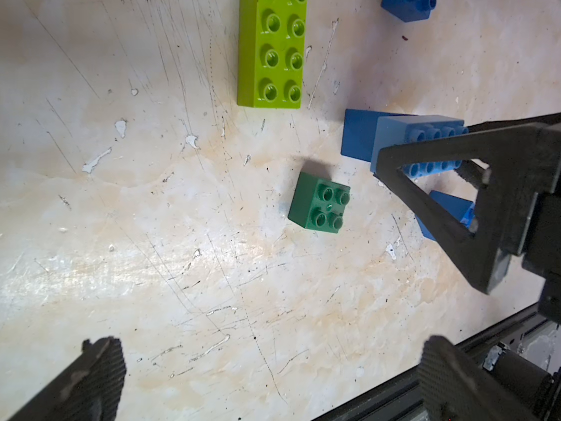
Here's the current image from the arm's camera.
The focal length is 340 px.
(1) In the image seen by the wrist camera, must the arm shift upward or downward to aim at the lime brick at x=271, y=41?
Solution: up
(2) how much to nudge the hand left or right for the lime brick at x=271, y=41
Answer in millimeters.
Solution: right by 2
(3) What's the approach distance from the fingertips to the lime brick at x=271, y=41? Answer in millimeters. Leave out the unit.
Solution: 122
